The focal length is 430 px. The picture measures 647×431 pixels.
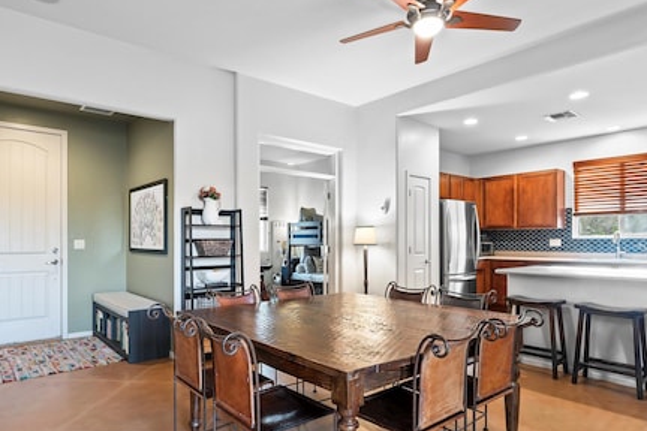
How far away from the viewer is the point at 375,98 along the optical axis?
215 inches

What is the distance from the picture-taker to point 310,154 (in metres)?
5.65

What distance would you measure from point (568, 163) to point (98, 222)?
651 centimetres

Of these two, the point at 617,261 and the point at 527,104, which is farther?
the point at 617,261

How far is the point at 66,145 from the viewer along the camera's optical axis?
198 inches

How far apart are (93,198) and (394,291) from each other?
3934 mm

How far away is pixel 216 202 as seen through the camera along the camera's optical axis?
13.8 ft

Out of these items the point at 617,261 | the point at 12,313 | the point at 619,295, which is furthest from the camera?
the point at 617,261

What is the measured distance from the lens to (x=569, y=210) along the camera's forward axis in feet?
21.5

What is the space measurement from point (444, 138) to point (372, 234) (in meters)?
2.01

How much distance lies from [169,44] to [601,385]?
4.73 m

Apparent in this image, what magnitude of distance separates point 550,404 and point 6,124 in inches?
231

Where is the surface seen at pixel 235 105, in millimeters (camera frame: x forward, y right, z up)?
(4611, -946, 1173)

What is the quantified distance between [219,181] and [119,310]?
1.65 m

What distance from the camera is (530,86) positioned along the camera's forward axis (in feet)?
13.7

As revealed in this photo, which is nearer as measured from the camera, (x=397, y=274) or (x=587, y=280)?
(x=587, y=280)

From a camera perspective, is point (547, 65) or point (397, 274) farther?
point (397, 274)

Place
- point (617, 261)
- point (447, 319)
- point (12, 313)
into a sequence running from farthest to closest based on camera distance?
point (617, 261)
point (12, 313)
point (447, 319)

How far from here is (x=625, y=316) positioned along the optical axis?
3.50 meters

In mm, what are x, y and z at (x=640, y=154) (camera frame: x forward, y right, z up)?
(5868, 4074, 777)

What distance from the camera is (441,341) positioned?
167cm

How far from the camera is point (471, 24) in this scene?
2.97 metres

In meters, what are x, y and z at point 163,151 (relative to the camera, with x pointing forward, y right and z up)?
(4.49, -1.69, 0.67)
